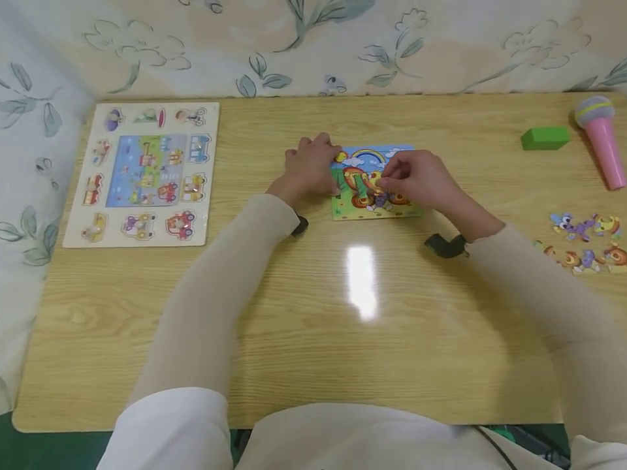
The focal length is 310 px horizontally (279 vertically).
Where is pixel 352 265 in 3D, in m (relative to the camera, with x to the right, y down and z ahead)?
(0.291, 0.249, 2.241)

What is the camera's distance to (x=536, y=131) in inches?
19.46

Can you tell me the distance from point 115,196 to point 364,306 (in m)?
1.783

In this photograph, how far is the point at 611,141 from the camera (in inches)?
19.20

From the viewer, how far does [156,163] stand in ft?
1.769

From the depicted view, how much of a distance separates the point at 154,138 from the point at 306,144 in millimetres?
277

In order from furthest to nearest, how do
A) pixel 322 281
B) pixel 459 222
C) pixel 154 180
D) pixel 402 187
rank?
pixel 154 180 > pixel 322 281 > pixel 402 187 > pixel 459 222

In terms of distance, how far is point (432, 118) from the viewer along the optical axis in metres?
0.548

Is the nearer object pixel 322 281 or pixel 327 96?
pixel 322 281

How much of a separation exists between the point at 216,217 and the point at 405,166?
0.310 meters

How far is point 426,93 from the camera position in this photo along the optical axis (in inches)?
22.12

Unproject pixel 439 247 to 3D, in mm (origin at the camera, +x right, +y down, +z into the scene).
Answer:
(179, 19, 424)

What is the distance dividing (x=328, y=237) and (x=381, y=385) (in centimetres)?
25.1

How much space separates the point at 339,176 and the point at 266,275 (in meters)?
0.219

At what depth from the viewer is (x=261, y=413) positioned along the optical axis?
0.422 m

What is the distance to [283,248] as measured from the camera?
0.489 m

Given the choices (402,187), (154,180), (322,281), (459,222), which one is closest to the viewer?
(459,222)

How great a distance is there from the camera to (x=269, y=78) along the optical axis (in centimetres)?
53.2

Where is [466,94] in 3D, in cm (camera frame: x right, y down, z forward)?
(28.7, -29.2, 56.1)

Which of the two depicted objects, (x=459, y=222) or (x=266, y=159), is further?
(x=266, y=159)

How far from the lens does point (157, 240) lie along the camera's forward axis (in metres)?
0.499

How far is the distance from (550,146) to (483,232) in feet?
0.969

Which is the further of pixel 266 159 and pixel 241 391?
pixel 266 159
